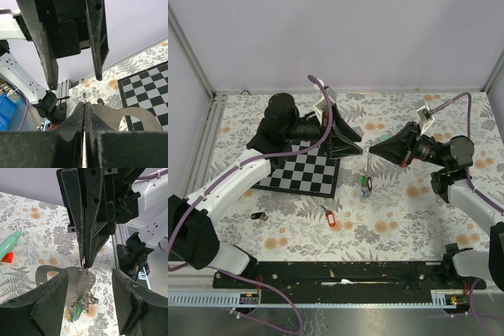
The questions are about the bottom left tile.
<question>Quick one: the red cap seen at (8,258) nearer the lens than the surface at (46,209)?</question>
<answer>Yes</answer>
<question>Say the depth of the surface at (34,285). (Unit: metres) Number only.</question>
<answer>0.462</answer>
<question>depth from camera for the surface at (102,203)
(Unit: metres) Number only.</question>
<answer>0.202</answer>
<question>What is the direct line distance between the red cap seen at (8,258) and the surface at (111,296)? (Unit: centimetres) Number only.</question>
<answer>35.3</answer>
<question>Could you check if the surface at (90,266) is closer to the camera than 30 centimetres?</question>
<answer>Yes</answer>
